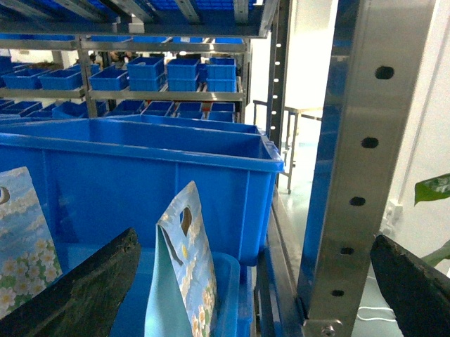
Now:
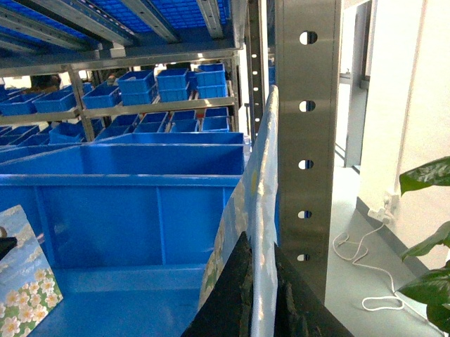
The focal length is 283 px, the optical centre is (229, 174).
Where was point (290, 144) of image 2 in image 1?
[354, 116]
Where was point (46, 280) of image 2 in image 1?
[46, 252]
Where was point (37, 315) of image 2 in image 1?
[34, 289]
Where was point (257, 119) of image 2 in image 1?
[274, 112]
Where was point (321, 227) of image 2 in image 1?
[372, 216]
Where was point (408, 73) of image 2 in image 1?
[427, 83]
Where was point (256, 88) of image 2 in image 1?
[276, 80]
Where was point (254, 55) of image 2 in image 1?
[279, 45]
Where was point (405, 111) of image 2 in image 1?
[419, 122]
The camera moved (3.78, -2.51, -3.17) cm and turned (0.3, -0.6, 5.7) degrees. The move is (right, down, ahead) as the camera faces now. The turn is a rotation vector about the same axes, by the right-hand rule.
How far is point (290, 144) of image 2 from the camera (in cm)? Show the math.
Same point in image 1: (354, 116)
Lens distortion: small
Without the rotation = (354, 116) rotated by (-0.3, 0.6, -5.7) degrees = (351, 105)
Shift in x = 351 - 290 = 61 px
Pixels from centre = 351 - 229 = 122 px
Depth = (focal length · move right - pixels from centre · move ahead) / shift = (283 · 3.78 - 122 · (-3.17)) / 61 = (1069.74 - (-386.74)) / 61 = 1456.48 / 61 = 23.9 cm
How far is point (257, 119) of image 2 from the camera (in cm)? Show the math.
Same point in image 1: (274, 112)
Lens distortion: small
Without the rotation = (274, 112) rotated by (-0.3, 0.6, -5.7) degrees = (271, 109)
Shift in x = 271 - 257 = 14 px
Pixels from centre = 271 - 229 = 42 px
Depth = (focal length · move right - pixels from centre · move ahead) / shift = (283 · 3.78 - 42 · (-3.17)) / 14 = (1069.74 - (-133.14)) / 14 = 1202.88 / 14 = 85.9 cm
